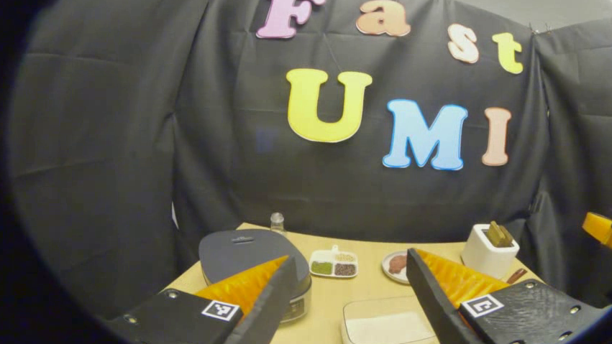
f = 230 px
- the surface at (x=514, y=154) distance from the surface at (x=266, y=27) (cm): 144
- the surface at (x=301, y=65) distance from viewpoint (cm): 89
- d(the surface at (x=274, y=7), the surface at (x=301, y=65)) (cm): 42
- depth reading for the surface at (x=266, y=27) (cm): 88
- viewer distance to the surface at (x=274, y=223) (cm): 76
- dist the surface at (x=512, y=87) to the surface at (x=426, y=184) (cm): 76
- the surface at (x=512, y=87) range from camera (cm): 73
